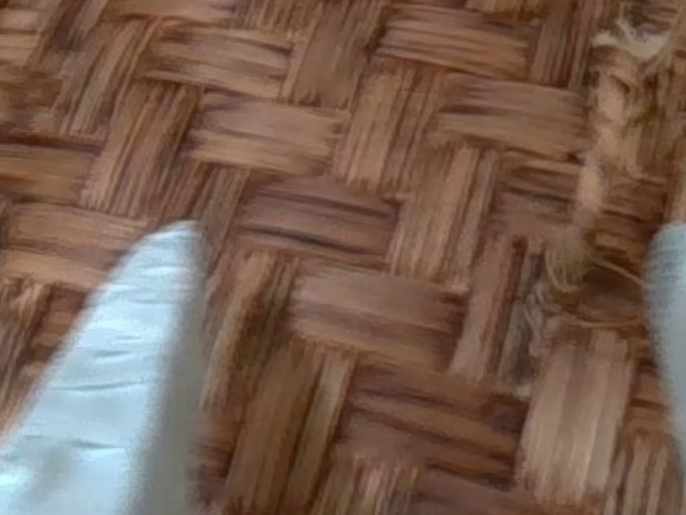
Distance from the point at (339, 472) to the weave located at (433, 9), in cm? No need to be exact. ~9 centimetres
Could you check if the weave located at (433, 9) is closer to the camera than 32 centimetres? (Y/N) Y
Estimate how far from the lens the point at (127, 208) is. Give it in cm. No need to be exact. Looks like 17 centimetres.
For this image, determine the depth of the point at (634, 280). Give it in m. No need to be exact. Its depth is about 0.15 metres.
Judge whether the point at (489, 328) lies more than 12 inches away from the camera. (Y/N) N
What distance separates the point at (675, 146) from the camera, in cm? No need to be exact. It's 16 centimetres away.
